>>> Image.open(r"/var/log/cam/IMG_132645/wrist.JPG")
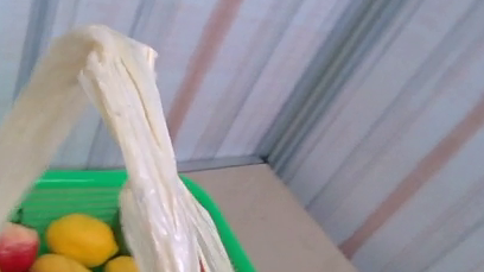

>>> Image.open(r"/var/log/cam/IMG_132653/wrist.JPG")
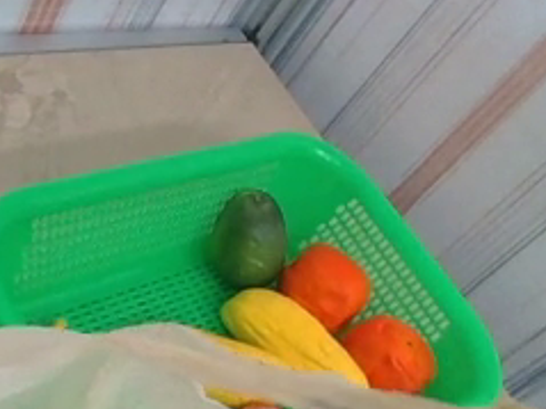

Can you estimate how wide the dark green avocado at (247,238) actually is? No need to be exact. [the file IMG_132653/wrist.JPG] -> 6 cm
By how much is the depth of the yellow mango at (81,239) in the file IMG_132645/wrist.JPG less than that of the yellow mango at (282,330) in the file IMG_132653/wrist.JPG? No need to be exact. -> 10 cm
